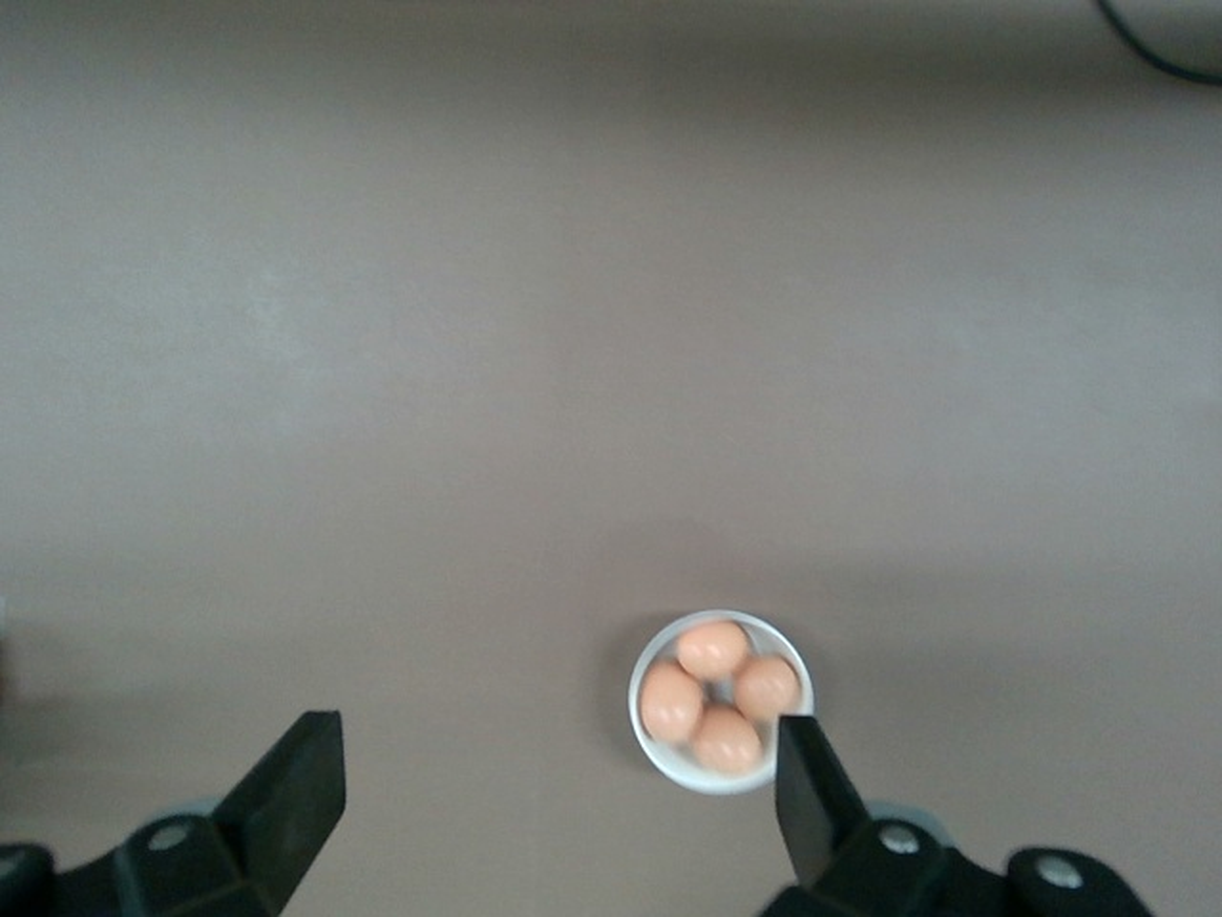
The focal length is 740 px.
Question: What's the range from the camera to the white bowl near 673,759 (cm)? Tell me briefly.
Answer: The distance from the camera to the white bowl near 673,759 is 49 cm.

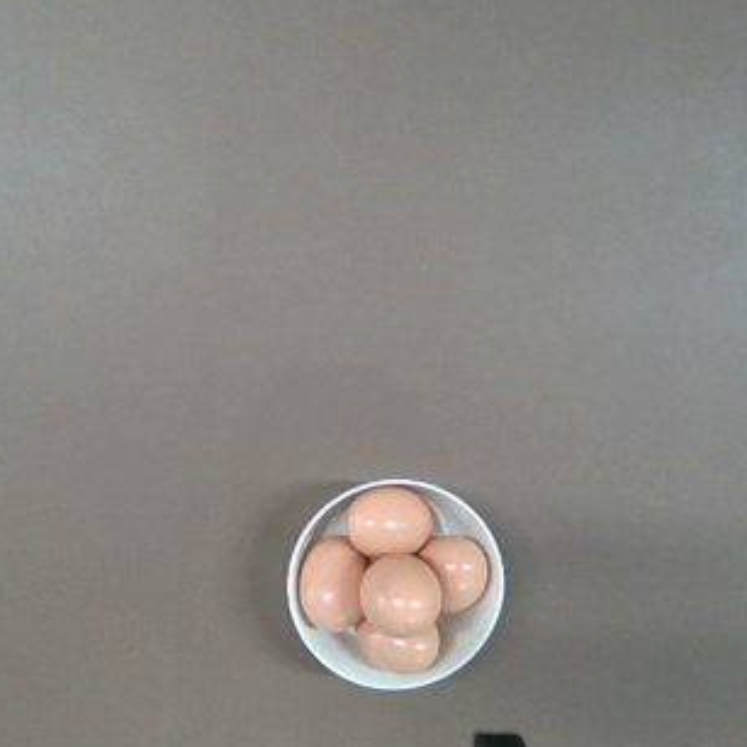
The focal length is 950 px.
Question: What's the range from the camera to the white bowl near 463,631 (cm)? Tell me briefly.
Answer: The distance from the camera to the white bowl near 463,631 is 53 cm.

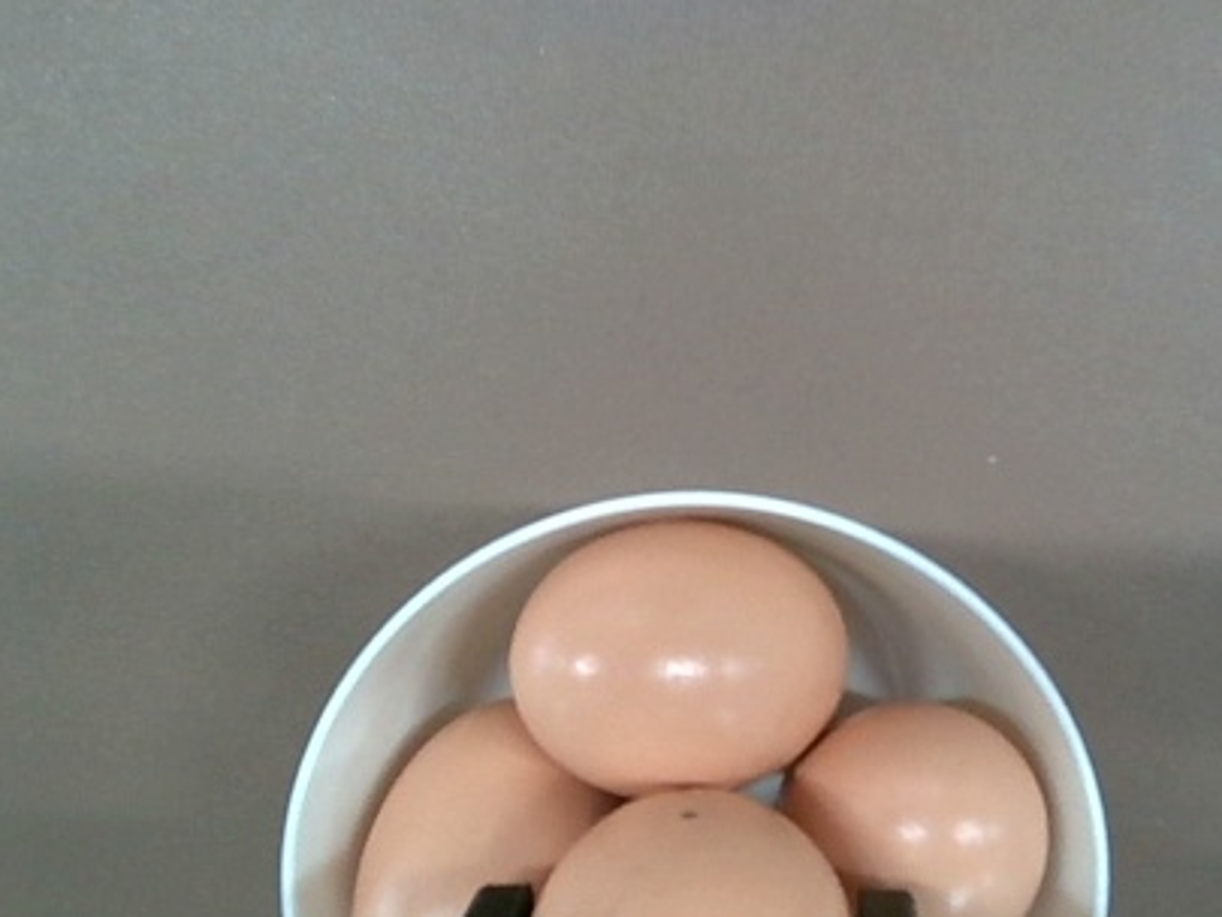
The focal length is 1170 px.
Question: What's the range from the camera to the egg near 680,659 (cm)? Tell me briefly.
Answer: The distance from the camera to the egg near 680,659 is 16 cm.

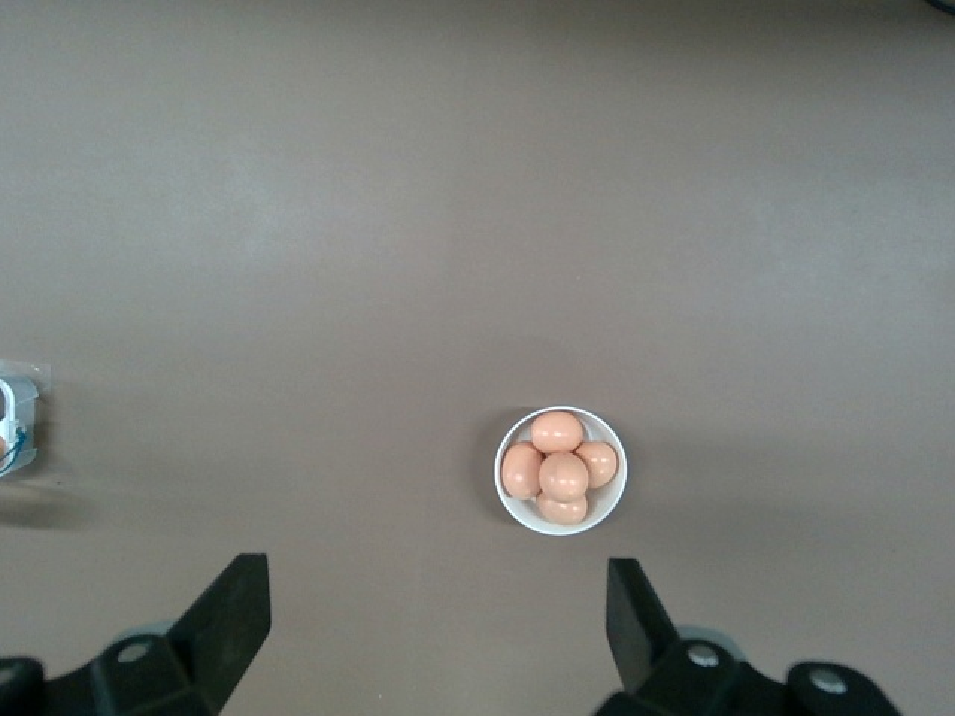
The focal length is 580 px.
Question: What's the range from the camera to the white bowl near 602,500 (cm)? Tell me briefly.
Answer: The distance from the camera to the white bowl near 602,500 is 53 cm.

